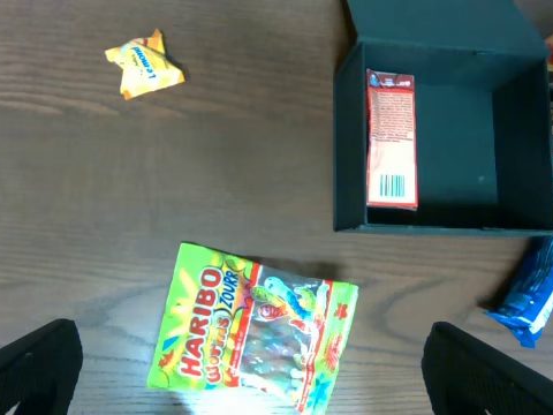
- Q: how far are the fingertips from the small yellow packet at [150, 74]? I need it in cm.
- 34.6 cm
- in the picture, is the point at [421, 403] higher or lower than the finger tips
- lower
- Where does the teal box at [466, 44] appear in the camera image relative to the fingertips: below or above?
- above
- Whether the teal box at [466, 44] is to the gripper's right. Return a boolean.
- true
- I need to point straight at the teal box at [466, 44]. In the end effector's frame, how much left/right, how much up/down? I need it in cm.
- 21.6 cm to the right, 5.6 cm up
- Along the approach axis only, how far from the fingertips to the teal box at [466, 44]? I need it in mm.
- 335 mm
